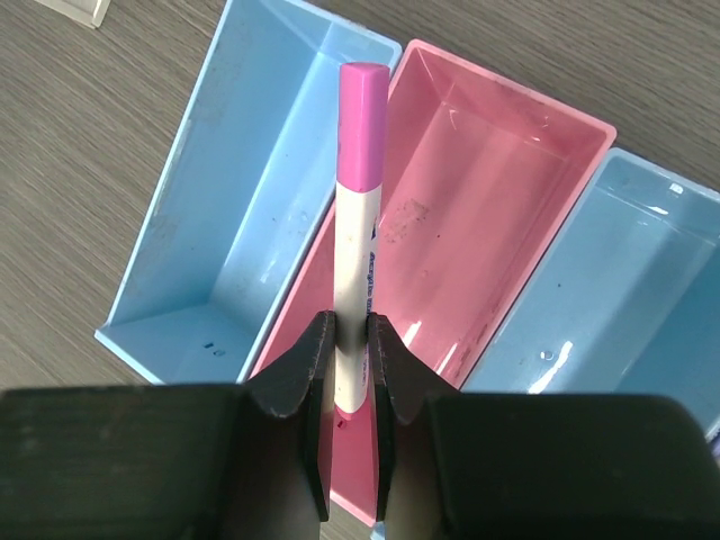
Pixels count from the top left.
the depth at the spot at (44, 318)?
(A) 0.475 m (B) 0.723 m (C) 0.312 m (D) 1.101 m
C
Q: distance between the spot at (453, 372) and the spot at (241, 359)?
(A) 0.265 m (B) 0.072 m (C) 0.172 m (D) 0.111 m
D
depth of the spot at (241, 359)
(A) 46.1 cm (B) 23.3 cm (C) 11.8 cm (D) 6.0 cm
B
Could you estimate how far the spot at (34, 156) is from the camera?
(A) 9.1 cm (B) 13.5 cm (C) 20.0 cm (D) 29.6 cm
D
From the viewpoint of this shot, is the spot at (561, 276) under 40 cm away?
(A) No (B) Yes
B
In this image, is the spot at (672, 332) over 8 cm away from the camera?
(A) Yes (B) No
A
